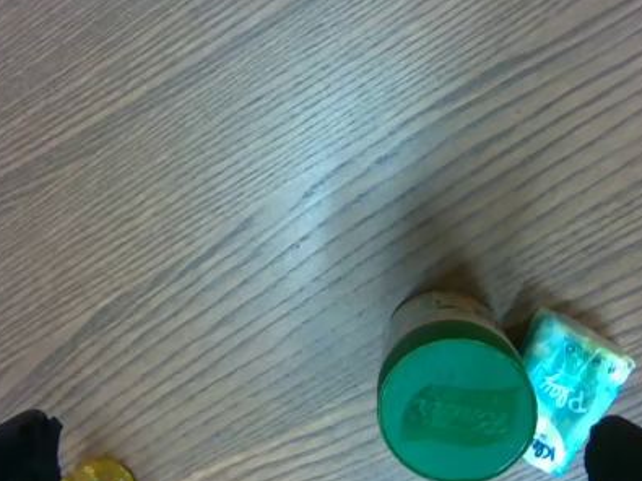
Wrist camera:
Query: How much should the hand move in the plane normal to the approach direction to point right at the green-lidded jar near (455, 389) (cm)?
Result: Right by 4.8 cm, down by 7.0 cm
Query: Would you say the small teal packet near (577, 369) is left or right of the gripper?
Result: Right
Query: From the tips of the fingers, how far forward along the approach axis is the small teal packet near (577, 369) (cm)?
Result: 14.5 cm
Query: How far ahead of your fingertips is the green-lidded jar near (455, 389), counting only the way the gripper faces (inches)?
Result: 3.9 in
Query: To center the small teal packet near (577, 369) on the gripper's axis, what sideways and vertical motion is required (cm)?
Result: Right by 12.1 cm, down by 9.4 cm
